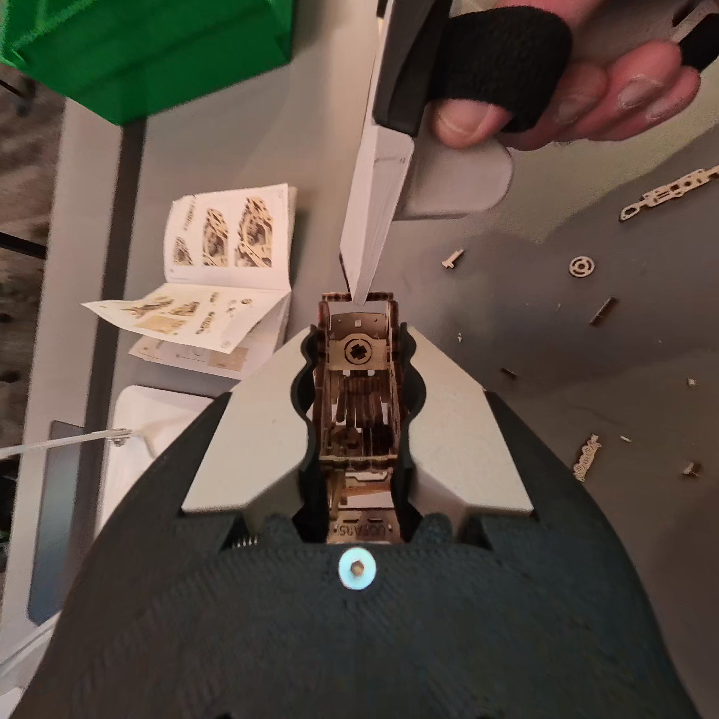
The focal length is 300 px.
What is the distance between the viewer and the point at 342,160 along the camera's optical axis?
0.263 metres

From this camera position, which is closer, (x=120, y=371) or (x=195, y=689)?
(x=195, y=689)

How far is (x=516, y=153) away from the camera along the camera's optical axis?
0.211 m

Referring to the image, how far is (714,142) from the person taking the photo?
0.173 metres

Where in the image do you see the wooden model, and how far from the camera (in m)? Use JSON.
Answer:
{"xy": [360, 393], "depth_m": 0.142}

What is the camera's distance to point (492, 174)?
0.370 ft

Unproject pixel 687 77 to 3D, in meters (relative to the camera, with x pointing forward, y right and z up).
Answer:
(0.101, 0.109, 0.094)

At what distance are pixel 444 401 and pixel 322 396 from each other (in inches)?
2.28

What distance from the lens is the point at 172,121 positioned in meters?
0.351

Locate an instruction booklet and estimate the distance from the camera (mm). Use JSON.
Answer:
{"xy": [229, 249], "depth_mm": 287}

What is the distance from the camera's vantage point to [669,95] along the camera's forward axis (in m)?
0.104

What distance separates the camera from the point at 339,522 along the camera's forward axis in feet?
0.408

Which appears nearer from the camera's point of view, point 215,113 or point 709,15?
point 709,15

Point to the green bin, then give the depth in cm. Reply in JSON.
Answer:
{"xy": [148, 54], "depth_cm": 28.6}

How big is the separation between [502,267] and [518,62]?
13.7 centimetres

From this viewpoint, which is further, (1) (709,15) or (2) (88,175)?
(2) (88,175)

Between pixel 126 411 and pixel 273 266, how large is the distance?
245 mm

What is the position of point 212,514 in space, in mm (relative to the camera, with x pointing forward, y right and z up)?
(61, -30, -31)

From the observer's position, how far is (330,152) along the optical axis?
26.8 centimetres

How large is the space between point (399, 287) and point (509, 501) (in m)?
0.194
